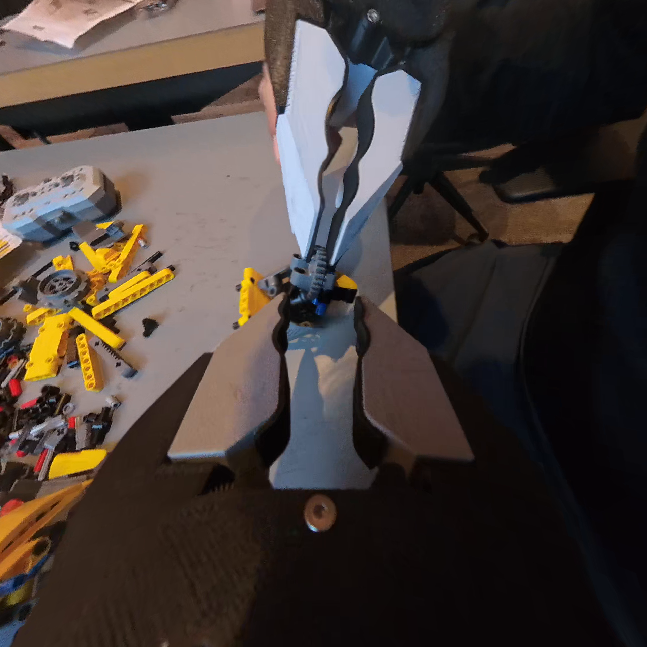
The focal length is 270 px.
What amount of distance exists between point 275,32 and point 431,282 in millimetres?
265

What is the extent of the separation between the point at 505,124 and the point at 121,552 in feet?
1.212

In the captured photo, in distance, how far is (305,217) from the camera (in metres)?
0.131

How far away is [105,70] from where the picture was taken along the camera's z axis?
333 millimetres

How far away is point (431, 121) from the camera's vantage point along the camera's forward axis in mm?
139

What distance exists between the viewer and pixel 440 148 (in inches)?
10.84

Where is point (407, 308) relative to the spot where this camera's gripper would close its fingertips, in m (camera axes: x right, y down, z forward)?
(0.099, -0.003, 0.166)

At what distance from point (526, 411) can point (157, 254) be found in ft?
1.219

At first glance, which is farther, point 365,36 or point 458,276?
point 458,276

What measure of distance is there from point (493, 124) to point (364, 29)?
0.195 metres

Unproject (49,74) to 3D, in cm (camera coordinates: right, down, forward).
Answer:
(-34.2, -31.1, 33.9)

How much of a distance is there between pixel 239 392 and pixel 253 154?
1.091 ft

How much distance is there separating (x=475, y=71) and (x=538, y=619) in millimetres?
318

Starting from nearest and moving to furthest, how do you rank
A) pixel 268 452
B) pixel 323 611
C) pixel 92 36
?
pixel 323 611
pixel 268 452
pixel 92 36

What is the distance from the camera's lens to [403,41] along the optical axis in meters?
0.130

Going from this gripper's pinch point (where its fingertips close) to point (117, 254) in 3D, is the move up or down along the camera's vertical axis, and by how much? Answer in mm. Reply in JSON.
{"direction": "up", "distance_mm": 52}

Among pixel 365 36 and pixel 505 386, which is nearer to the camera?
pixel 365 36

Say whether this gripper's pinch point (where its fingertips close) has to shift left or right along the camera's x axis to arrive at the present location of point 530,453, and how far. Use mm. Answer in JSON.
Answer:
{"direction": "right", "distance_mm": 177}

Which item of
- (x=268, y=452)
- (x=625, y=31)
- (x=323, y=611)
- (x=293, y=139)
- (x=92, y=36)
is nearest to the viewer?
(x=323, y=611)

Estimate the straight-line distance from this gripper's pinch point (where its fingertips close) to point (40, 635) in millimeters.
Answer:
134

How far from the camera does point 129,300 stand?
0.787 feet

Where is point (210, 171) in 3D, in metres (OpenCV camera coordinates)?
(-0.134, -0.179, 0.320)

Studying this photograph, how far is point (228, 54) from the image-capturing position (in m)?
0.315

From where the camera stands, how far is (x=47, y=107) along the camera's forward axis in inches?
15.43

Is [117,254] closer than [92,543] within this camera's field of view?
No

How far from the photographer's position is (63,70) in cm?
33.5

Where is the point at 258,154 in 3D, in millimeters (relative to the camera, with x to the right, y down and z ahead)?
(-77, -200, 321)
